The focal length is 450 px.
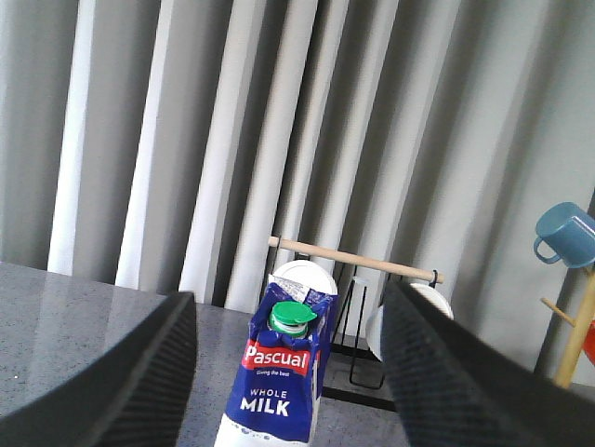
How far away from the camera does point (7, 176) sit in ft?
2.488

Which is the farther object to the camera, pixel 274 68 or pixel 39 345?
pixel 274 68

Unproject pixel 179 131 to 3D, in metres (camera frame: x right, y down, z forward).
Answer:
(-0.194, -0.117, 0.752)

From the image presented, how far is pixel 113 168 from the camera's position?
77.1 centimetres

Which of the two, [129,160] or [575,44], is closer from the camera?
[575,44]

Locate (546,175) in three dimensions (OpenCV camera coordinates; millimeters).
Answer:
(394, -43, 729)

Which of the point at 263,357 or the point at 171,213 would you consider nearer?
the point at 263,357

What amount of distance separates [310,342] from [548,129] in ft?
1.902

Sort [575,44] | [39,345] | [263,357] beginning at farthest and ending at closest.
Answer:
1. [575,44]
2. [39,345]
3. [263,357]

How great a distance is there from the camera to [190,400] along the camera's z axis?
0.531 m

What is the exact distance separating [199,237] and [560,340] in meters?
0.629

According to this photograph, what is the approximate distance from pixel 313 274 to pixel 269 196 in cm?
22.1

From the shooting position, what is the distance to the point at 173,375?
9.5cm

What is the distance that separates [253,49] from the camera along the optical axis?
28.30 inches

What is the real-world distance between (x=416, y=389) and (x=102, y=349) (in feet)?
1.932

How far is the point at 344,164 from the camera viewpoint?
2.424 ft

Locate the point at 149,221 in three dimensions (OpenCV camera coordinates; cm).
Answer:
(-24.7, 3.0, 76.0)

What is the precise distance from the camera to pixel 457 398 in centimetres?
7.7

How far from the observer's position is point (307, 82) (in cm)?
72.6

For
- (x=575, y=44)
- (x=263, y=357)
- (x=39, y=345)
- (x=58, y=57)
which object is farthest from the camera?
(x=58, y=57)

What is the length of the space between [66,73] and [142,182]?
0.222m

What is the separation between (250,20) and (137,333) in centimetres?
68.1

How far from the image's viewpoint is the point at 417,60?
706 mm
